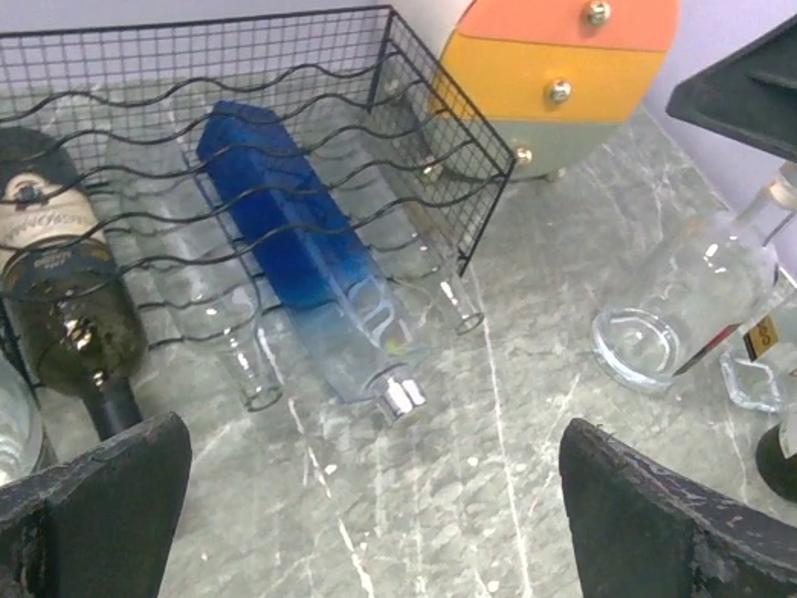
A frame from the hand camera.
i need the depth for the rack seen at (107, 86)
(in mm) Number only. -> 638
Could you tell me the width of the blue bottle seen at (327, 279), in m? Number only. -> 0.076
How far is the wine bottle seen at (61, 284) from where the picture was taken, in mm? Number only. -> 420
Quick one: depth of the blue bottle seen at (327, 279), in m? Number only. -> 0.481
